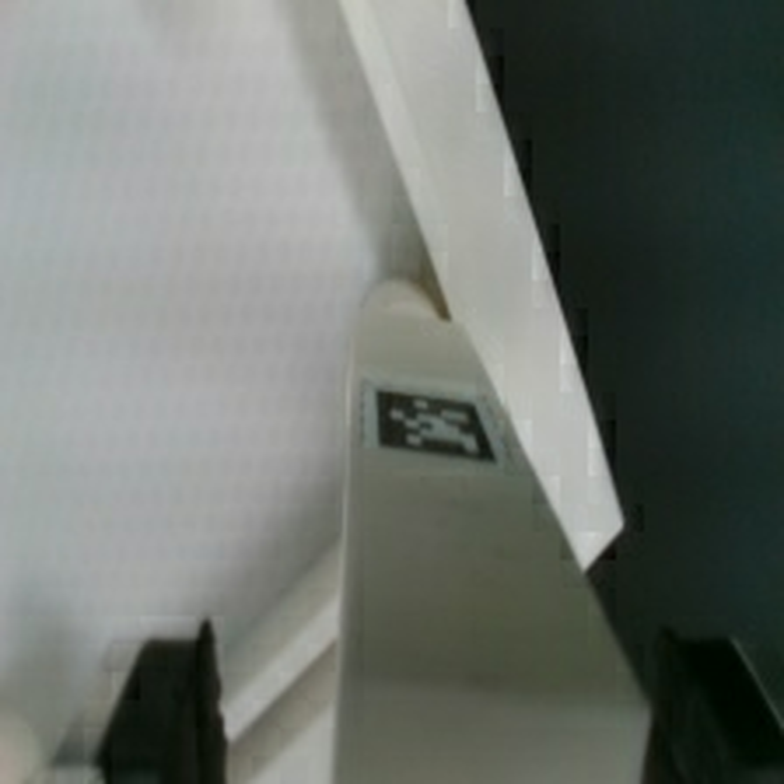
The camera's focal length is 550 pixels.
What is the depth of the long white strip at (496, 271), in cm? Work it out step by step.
Real span ≈ 2.7 cm
Opposite edges: (444, 289), (540, 257)
Apparent span = sqrt((540 - 444)^2 + (289 - 257)^2) = 101 px
Distance = focal length * real span / apparent span = 550 * 2.7 / 101 = 14.7 cm
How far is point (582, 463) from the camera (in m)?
0.16
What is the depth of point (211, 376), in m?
0.18
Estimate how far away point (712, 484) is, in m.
0.20
